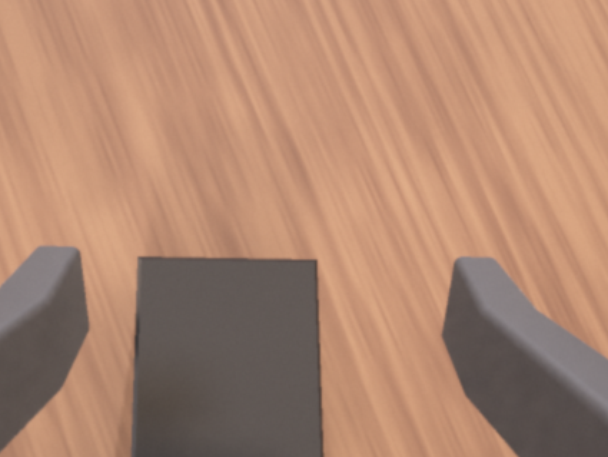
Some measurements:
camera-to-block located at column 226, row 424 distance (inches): 5
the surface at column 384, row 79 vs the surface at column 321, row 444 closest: surface at column 321, row 444
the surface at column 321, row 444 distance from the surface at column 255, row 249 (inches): 2
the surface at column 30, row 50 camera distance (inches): 7
